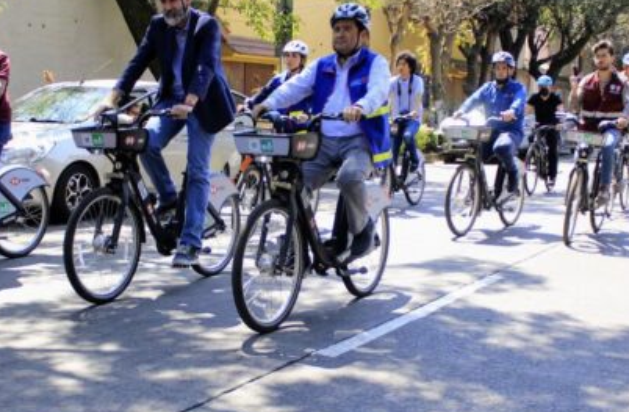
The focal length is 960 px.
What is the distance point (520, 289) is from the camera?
7474 mm

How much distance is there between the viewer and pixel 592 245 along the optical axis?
9861 millimetres

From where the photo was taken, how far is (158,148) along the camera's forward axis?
6.95 m

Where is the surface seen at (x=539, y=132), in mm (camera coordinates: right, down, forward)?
(3288, -1075, 14063)

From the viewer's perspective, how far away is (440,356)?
5.46 meters

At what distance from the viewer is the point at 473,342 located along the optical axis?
228 inches

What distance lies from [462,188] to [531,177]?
735 centimetres

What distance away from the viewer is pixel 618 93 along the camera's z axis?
34.7 feet

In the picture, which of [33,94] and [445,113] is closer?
[33,94]

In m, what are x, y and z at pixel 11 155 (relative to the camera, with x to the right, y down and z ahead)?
(-3.04, -0.50, 9.65)

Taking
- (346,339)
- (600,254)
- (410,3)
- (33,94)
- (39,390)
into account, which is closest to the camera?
(39,390)

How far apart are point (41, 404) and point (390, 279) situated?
378cm

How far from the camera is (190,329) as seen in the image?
232 inches

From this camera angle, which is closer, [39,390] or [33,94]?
[39,390]

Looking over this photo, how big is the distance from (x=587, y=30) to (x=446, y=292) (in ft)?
102

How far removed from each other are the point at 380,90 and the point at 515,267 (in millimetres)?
2926

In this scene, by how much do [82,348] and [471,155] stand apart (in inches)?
230

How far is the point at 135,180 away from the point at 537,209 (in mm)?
7696

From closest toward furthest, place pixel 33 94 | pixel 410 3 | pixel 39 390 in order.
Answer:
pixel 39 390 < pixel 33 94 < pixel 410 3

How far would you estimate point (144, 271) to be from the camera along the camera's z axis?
771 centimetres

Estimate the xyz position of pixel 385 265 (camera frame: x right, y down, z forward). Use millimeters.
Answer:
(589, 493, 7914)

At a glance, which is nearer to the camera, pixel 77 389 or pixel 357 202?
pixel 77 389

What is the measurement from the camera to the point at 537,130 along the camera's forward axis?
1392 centimetres
